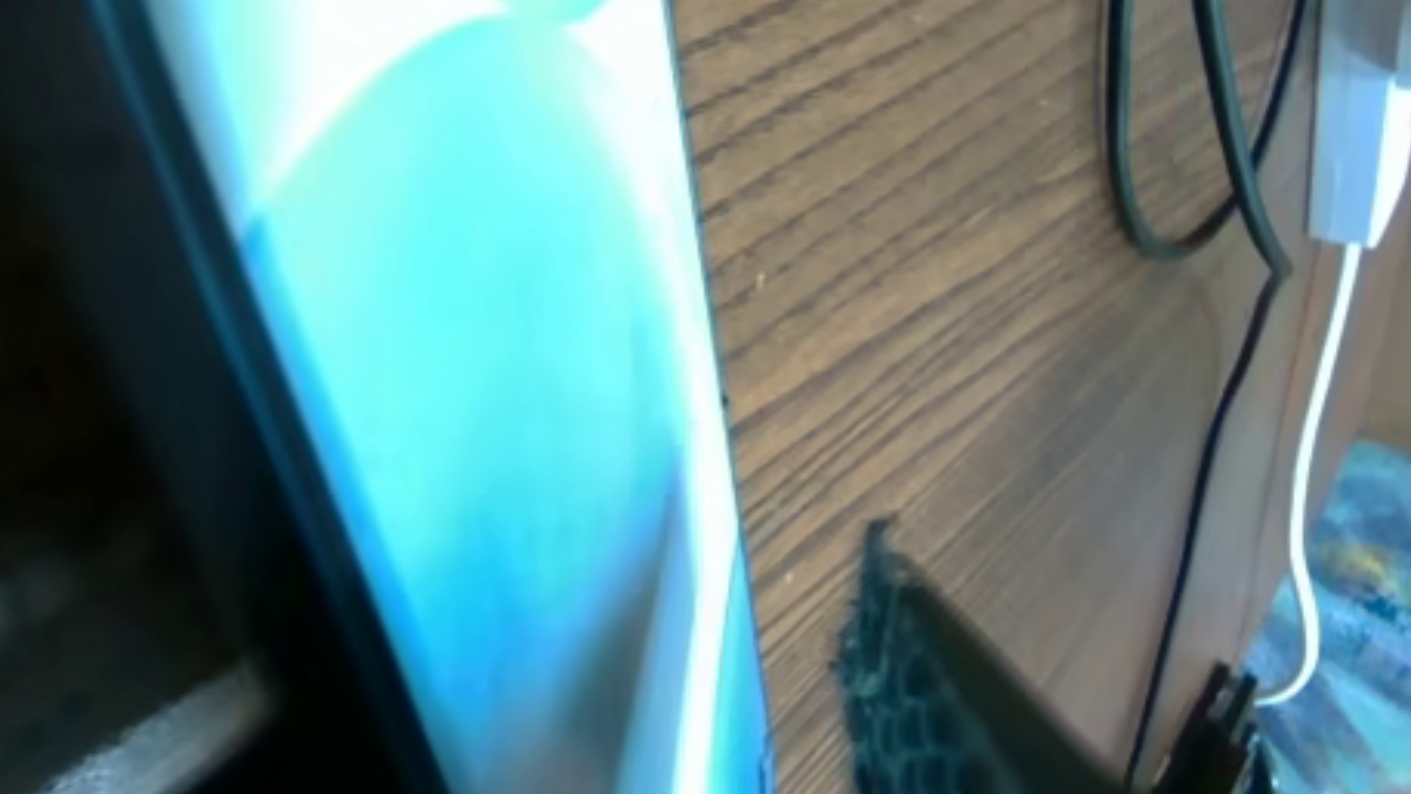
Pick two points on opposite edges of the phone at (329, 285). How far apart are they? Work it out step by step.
Real size ≈ 5.4 cm
Endpoints: (90, 320), (695, 233)
Size in pixels = √((695 - 90)² + (320 - 233)²) = 611 px
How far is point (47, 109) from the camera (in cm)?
6.7
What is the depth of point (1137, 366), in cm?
28.8
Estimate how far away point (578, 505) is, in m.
0.09
